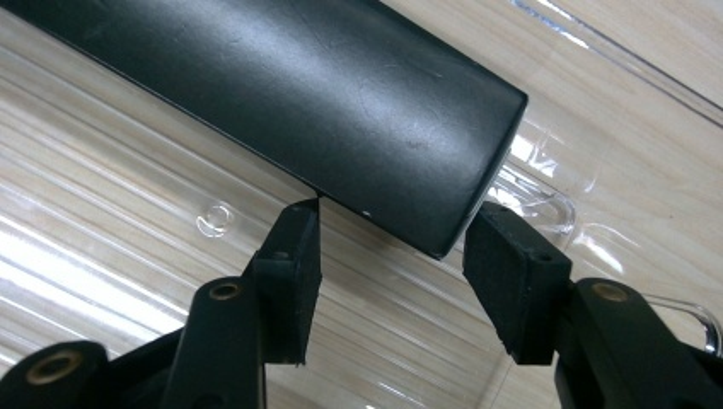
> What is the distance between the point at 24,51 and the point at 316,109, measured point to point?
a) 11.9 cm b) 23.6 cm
a)
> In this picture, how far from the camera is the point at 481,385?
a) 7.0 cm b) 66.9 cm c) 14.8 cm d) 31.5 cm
c)
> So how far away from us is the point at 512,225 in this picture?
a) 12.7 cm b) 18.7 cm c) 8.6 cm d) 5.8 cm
c)
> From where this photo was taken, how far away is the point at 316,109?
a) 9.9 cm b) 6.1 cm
a)
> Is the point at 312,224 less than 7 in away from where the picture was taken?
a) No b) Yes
b)
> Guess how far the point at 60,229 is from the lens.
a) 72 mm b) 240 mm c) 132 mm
c)
